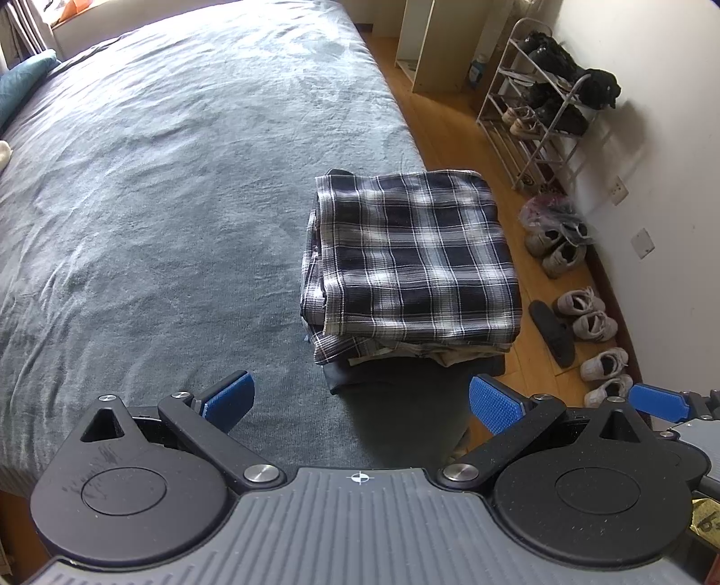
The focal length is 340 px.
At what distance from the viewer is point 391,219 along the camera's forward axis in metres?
0.38

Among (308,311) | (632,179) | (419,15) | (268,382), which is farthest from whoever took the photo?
(419,15)

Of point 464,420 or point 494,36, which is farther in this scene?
point 494,36

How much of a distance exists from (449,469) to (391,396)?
370 millimetres

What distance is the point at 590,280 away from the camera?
113.7 cm

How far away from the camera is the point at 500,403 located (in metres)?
0.11

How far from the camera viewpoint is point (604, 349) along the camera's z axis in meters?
1.03

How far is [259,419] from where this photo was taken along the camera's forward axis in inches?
15.52

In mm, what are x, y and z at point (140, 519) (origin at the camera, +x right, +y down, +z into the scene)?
(-39, 39, 40)

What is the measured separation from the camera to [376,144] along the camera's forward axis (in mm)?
611

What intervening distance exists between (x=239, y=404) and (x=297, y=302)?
0.34m

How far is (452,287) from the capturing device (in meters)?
0.34

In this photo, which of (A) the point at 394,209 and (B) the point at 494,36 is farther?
(B) the point at 494,36

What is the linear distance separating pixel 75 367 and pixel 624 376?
152.2 centimetres

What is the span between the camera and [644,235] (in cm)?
85.8

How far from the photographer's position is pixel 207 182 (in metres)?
0.53

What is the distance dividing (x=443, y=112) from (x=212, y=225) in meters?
1.35

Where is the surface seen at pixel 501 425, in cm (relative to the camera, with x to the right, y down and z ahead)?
(5.0, 4.5, 10.8)

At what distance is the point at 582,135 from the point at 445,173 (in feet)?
3.57

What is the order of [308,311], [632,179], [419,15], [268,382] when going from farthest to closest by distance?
[419,15] → [632,179] → [268,382] → [308,311]

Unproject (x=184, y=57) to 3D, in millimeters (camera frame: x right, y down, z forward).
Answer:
(-524, -714, 705)

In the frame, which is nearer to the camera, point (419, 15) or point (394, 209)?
point (394, 209)

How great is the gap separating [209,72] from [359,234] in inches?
28.36
